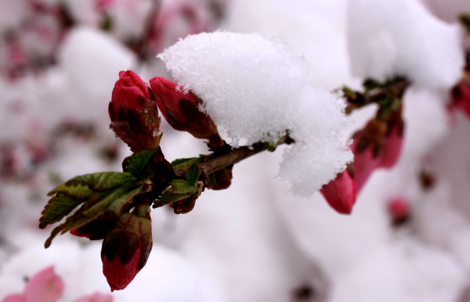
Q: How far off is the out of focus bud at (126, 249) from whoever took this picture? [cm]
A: 8.6 cm
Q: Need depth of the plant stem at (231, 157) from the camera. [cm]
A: 10.0 cm
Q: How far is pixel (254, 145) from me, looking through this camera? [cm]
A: 10.6 cm
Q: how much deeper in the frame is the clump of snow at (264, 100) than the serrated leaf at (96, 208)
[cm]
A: 2.4 cm
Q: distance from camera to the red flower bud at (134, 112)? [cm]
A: 8.9 cm
